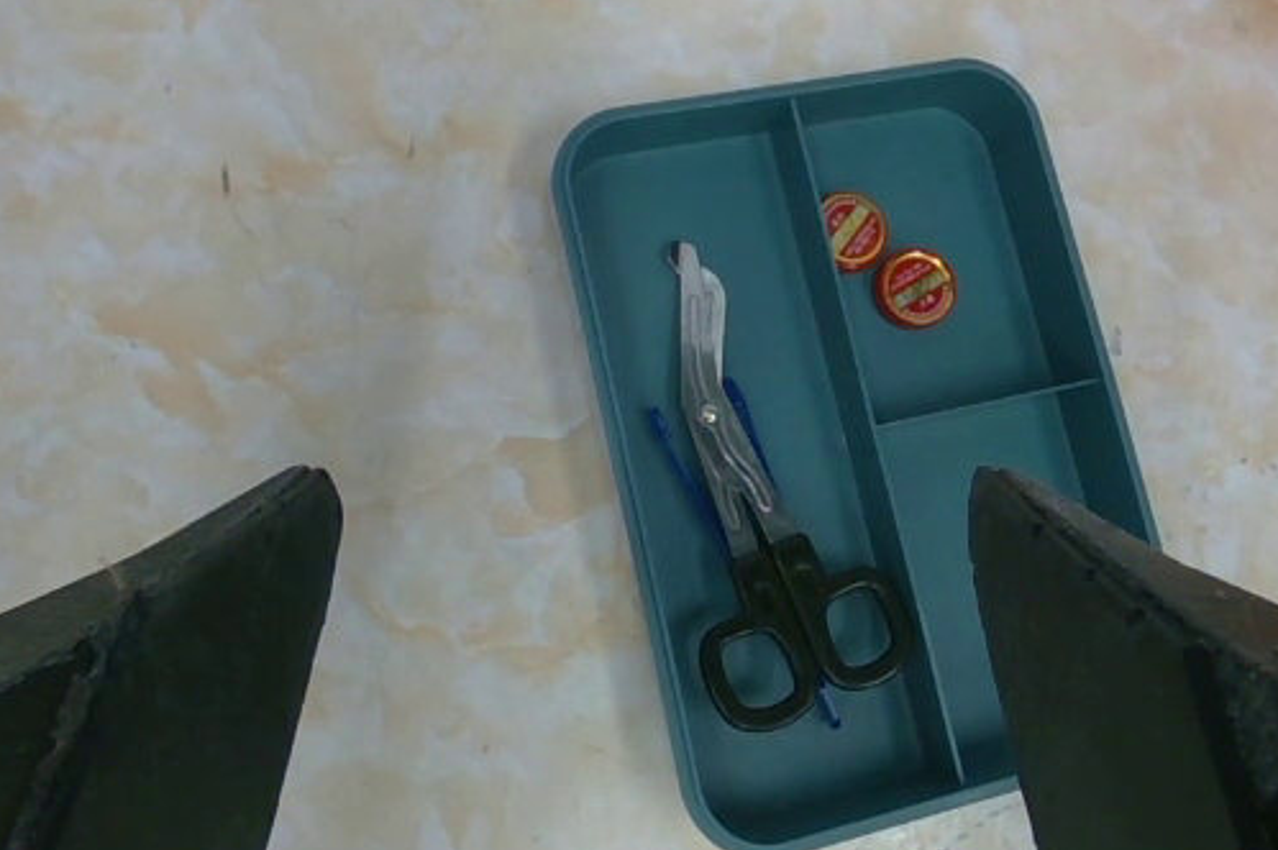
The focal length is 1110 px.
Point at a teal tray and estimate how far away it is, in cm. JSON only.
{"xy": [889, 408], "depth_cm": 35.1}
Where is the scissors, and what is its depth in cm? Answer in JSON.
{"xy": [784, 585], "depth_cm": 31.9}
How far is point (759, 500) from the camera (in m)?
0.328
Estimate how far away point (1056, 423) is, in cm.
35.8
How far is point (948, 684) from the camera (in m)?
0.336
